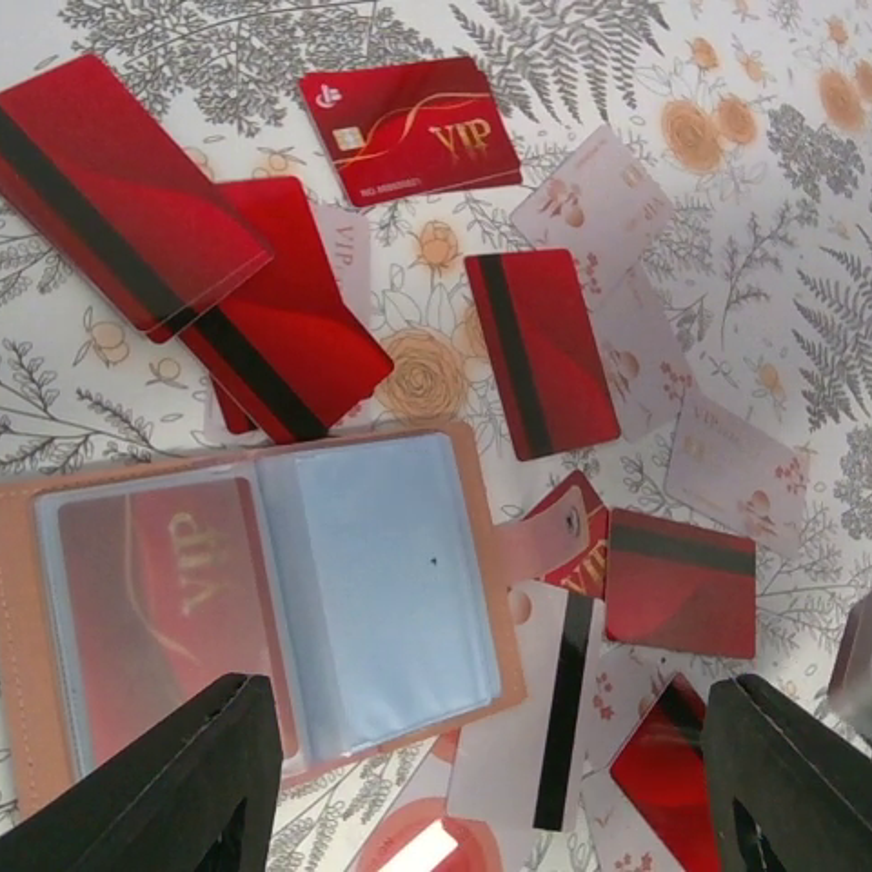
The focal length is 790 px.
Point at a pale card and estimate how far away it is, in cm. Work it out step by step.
Position in the image: (598, 209)
Edges: (556, 170), (637, 259)
Span in the image = √((637 − 556)² + (259 − 170)²) = 120 px
Actual span ≈ 5.5 cm
Distance = focal length × actual span ÷ span in the image = 790 × 5.5 ÷ 120 = 36.2 cm
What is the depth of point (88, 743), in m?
0.21
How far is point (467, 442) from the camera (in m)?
0.29
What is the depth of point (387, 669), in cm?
25.3
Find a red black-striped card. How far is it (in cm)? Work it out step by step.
Position in the image: (527, 298)
Edges: (516, 253), (570, 449)
Span in the image = √((570 − 516)² + (449 − 253)²) = 203 px
Actual span ≈ 8.5 cm
Distance = focal length × actual span ÷ span in the image = 790 × 8.5 ÷ 203 = 33.1 cm
